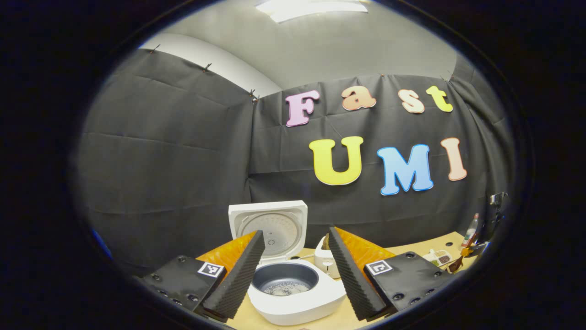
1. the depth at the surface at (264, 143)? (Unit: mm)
1181 mm.
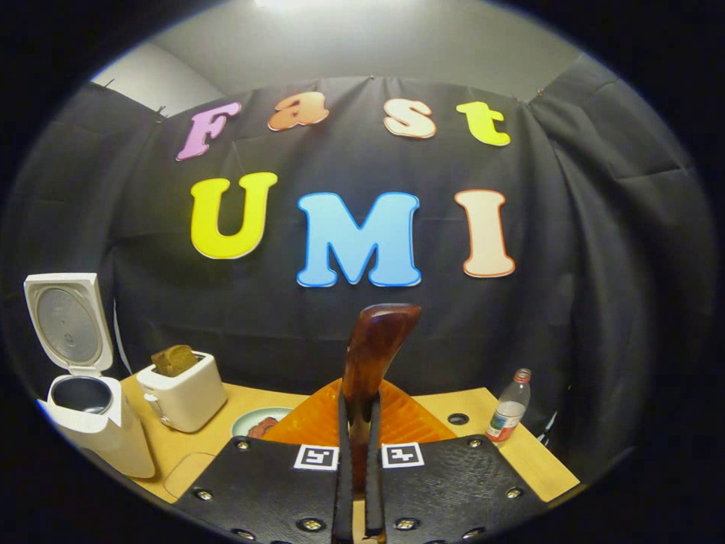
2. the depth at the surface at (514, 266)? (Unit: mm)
657 mm.
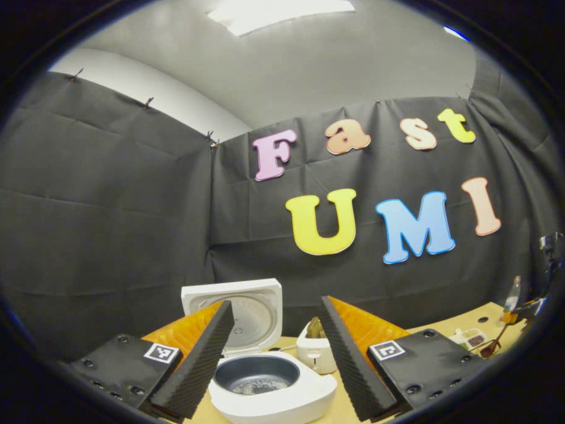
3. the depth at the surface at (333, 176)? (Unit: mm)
954 mm.
